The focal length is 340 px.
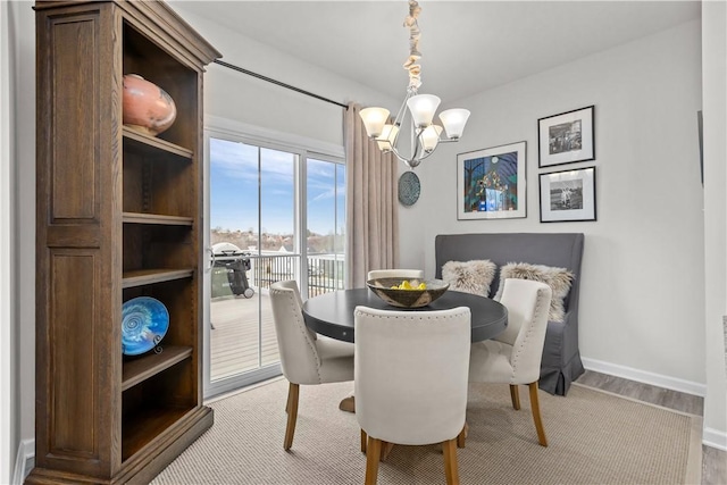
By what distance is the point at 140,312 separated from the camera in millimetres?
1879

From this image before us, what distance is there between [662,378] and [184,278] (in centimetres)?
359

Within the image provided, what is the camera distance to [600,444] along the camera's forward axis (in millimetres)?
1942

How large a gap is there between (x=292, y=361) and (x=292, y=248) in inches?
55.2

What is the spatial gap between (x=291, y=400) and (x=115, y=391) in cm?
84

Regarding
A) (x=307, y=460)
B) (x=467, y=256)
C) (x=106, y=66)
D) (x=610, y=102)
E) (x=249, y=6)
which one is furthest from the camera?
(x=467, y=256)

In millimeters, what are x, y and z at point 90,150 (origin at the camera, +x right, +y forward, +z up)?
(-1198, 1511, 404)

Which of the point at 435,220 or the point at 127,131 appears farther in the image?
the point at 435,220

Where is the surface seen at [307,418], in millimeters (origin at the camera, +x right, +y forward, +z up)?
(-368, 2254, -1152)

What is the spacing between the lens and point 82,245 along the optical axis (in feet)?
5.01

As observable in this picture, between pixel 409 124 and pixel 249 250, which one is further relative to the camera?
pixel 409 124

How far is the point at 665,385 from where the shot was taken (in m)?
2.68

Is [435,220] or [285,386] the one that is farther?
[435,220]

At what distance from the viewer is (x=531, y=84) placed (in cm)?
344

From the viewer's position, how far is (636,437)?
2008 millimetres

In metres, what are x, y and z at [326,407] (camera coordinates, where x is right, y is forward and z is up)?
(-0.26, 2.41, -1.15)

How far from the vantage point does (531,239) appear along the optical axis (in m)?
3.31

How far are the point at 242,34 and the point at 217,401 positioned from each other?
9.19ft

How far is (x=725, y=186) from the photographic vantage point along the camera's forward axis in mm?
1909

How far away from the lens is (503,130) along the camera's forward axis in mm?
3637

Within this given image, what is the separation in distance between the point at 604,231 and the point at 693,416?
143cm

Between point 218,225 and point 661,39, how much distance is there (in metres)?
3.74

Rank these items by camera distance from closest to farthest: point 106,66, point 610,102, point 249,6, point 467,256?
1. point 106,66
2. point 249,6
3. point 610,102
4. point 467,256
